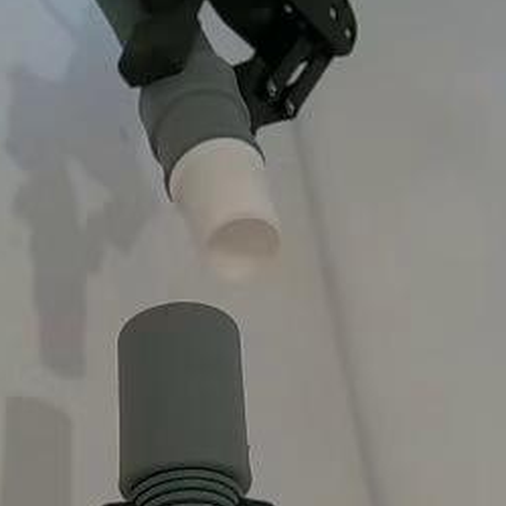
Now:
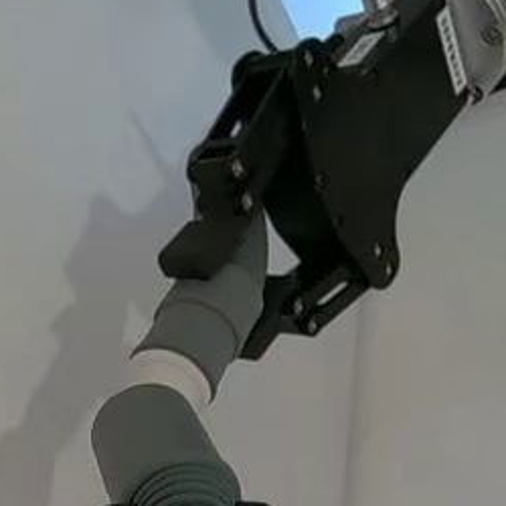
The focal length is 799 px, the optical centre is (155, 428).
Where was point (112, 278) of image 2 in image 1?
[57, 150]
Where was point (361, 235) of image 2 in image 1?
out of view
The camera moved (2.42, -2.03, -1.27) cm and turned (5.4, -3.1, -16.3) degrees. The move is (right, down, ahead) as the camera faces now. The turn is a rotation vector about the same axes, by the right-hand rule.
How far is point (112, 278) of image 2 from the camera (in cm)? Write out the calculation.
Same point in image 1: (57, 150)
Lens distortion: small
Without the rotation = (57, 150) rotated by (-5.4, 3.1, 16.3) degrees = (171, 222)
Parallax in x = 171 − 112 = 59 px
Pixels from centre = 171 − 155 = 16 px
Depth = (focal length × move right − pixels from centre × move ahead) ÷ parallax = (799 × 2.42 − 16 × (-1.27)) ÷ 59 = (1933.58 − (-20.32)) ÷ 59 = 1953.9 ÷ 59 = 33.1 cm
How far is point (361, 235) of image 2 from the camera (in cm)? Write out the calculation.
Same point in image 1: out of view, so can't triangulate
Depth by eye ≈ 24.0 cm
